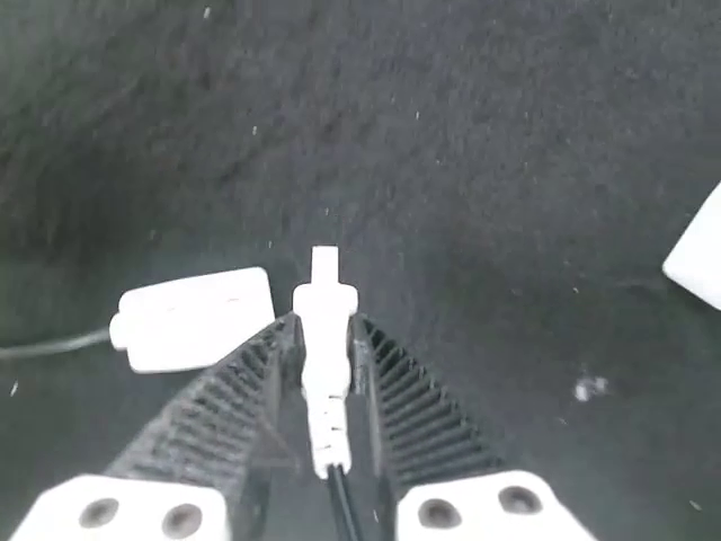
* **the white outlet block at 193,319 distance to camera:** 17.8 cm
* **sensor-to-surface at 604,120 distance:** 18.5 cm
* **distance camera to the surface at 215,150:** 18.7 cm
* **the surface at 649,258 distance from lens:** 18.7 cm
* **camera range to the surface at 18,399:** 19.2 cm
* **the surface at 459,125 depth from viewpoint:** 18.6 cm
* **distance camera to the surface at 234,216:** 18.8 cm
